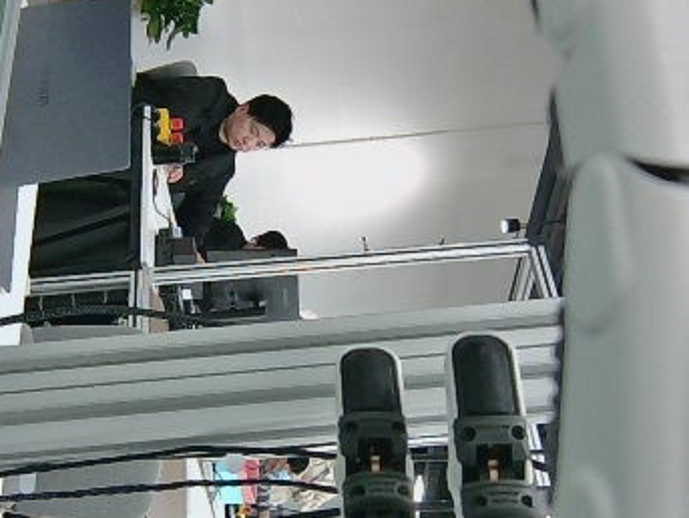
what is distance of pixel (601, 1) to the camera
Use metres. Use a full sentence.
The distance from the camera to pixel (601, 1) is 0.105 metres.
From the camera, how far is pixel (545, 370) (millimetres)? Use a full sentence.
In camera coordinates, pixel (545, 370) has a depth of 482 millimetres.
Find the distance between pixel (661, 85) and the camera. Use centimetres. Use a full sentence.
From where the picture was taken, pixel (661, 85) is about 9.8 centimetres away.
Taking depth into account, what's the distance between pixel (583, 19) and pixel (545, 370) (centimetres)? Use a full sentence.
In the real scene, pixel (583, 19) and pixel (545, 370) are separated by 39.2 centimetres, point to point.
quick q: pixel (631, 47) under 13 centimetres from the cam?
yes
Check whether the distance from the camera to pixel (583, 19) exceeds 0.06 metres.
yes
